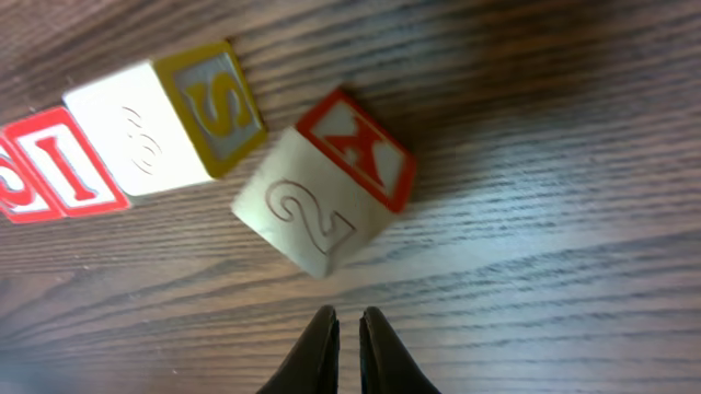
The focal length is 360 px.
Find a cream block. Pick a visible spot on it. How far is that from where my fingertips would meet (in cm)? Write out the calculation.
Where the fingertips would meet: at (346, 325), depth ≈ 9.5 cm
Cream block: at (312, 208), depth ≈ 7.8 cm
Ahead = object depth − fingertip depth = 7.8 − 9.5 = -1.7 cm
Right of the fingertips ≈ -0.7 cm
Down from the fingertips ≈ -3.2 cm
Total distance = √(ahead² + right² + down²) = √((-1.7)² + (-0.7)² + (-3.2)²) = 3.7 cm
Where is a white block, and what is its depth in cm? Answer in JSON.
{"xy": [153, 126], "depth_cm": 8.0}
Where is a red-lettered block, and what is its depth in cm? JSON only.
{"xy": [55, 175], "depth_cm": 9.9}
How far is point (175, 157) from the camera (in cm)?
8.3
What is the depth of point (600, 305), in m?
0.105
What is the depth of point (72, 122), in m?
0.086
